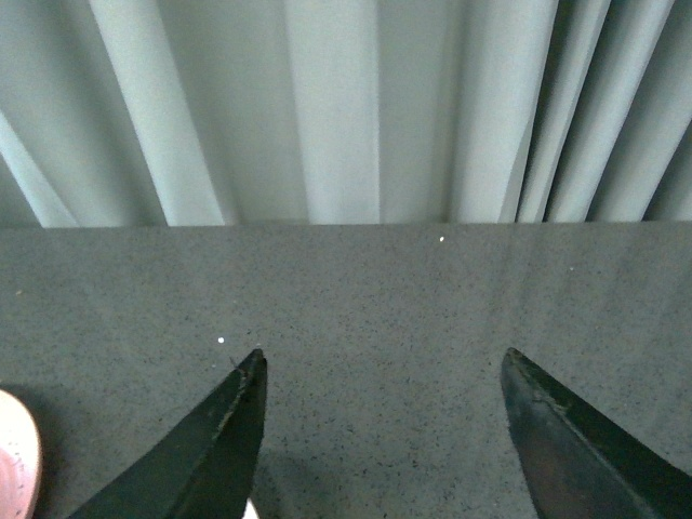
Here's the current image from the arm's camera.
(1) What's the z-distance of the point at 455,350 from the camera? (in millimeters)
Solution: 378
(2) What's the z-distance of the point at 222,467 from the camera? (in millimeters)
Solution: 74
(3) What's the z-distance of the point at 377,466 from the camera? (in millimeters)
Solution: 299
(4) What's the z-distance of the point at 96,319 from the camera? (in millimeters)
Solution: 430
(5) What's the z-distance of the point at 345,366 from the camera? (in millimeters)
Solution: 369
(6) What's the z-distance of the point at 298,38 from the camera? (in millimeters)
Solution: 408
